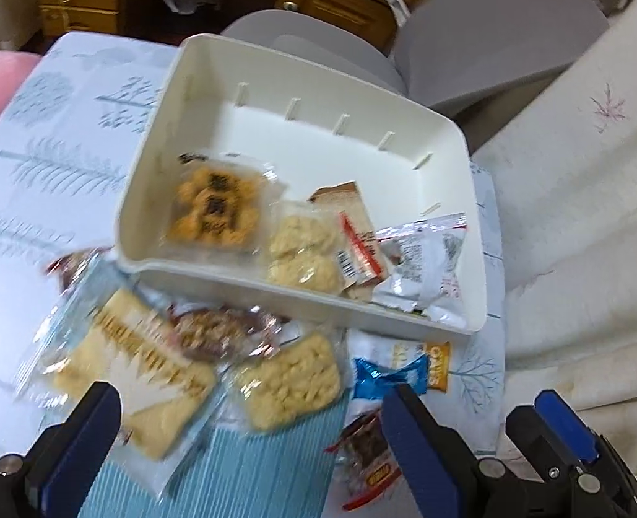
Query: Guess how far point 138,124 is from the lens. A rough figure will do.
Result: ~0.35 m.
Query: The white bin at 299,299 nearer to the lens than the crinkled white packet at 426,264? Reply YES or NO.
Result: YES.
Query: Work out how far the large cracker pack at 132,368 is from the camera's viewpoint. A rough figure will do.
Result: ~0.25 m.
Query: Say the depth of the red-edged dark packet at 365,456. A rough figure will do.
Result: ~0.31 m.
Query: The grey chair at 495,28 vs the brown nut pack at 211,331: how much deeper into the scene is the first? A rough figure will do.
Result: ~0.28 m.
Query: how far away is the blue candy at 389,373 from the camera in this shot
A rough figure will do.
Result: ~0.32 m.
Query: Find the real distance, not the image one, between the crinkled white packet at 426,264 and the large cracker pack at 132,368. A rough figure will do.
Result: ~0.26 m.
